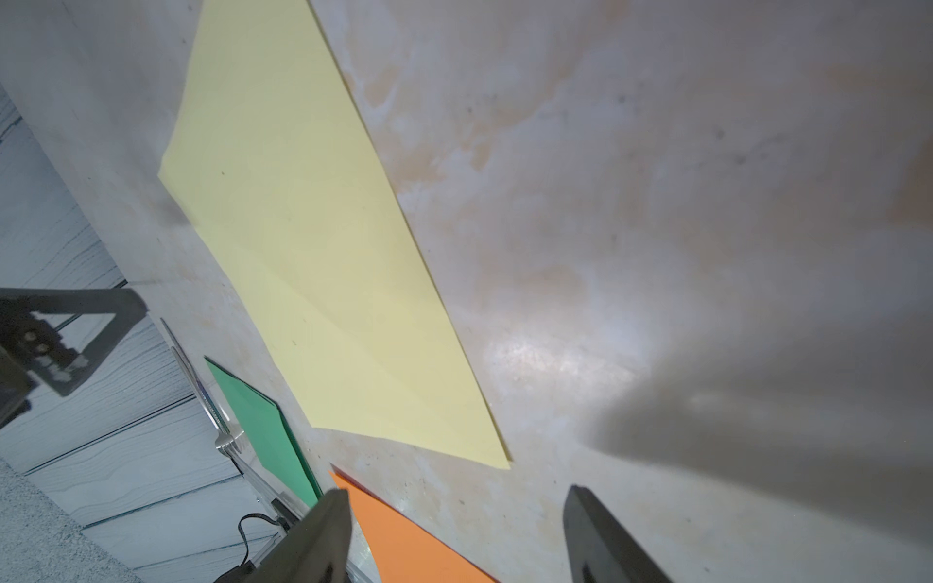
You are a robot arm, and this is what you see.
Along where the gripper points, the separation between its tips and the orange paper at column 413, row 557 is 4 in.
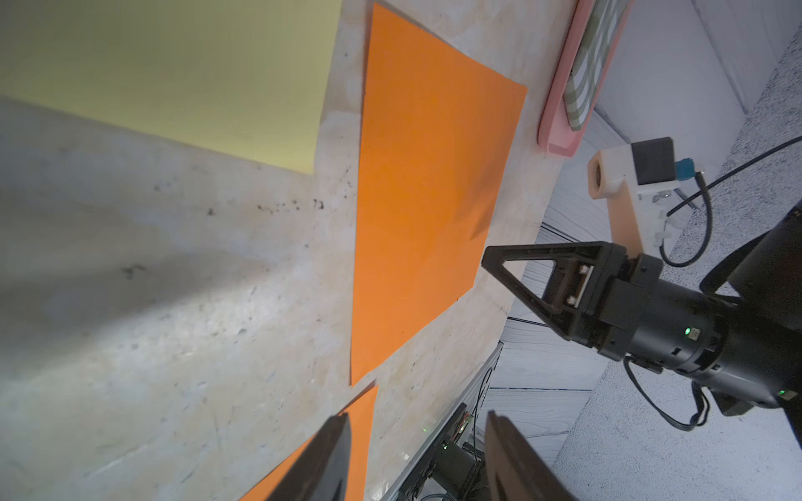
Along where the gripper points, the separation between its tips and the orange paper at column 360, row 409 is 3 in.
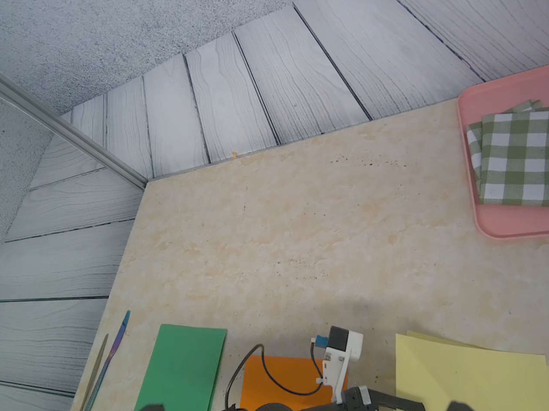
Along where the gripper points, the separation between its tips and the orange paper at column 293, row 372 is 11 in.
